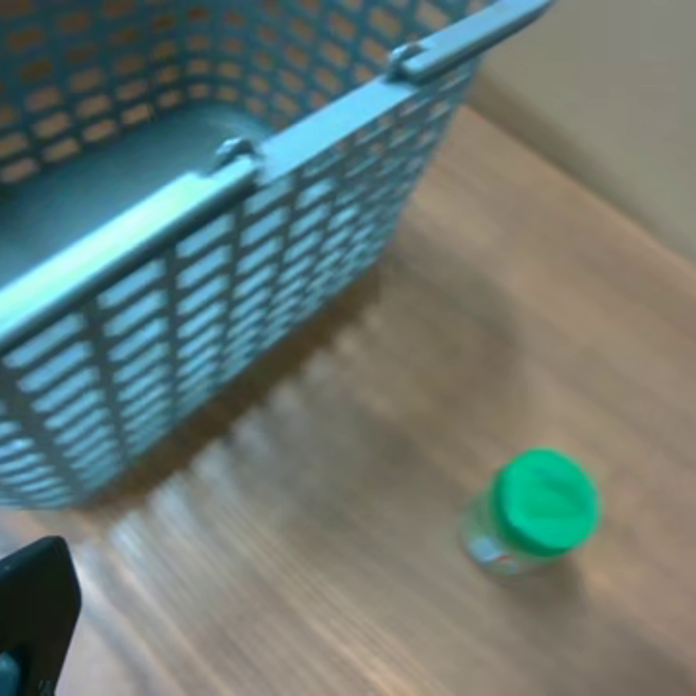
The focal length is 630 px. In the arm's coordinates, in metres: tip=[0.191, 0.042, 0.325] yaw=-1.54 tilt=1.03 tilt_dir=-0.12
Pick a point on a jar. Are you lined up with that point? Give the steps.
Jar: at (532, 519)
Where the gripper would land, going straight down: (258, 691)
Offset right in the image ≈ 0.151 m
Offset up in the image ≈ 0.093 m
Image right, in the arm's axes = (cos(yaw), sin(yaw)) = (cos(-1.54), sin(-1.54)) = (0.031, -1.000)
Image up, in the arm's axes = (-sin(yaw), cos(yaw)) = (1.000, 0.031)
Move = offset right × image right + offset up × image up = 0.151 × (0.031, -1.000) + 0.093 × (1.000, 0.031) = (0.098, -0.148) m
Target = tip + move = (0.191, 0.042) + (0.098, -0.148) = (0.289, -0.106) m
Distance to move = √(0.098² + (-0.148)²) = 0.178 m
Lined up (within 0.02 m)? 0.178 ≥ 0.02, so no
